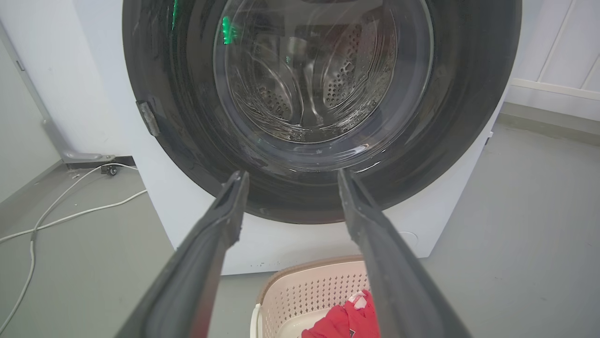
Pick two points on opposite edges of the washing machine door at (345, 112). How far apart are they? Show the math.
Real size ≈ 48.8 cm
Edge pixels: (139, 112), (491, 112)
Size in pixels = 491 - 139 = 352 px
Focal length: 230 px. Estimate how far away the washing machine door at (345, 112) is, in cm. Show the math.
Distance from the camera = focal length · real size / size in pixels = 230 · 48.8 / 352 = 31.9 cm
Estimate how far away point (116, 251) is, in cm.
67.3
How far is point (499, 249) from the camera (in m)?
0.649
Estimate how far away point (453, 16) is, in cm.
27.3
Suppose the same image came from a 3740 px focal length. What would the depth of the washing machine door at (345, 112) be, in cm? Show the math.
Distance from the camera = focal length · real size / size in pixels = 3740 · 48.8 / 352 = 518.5 cm
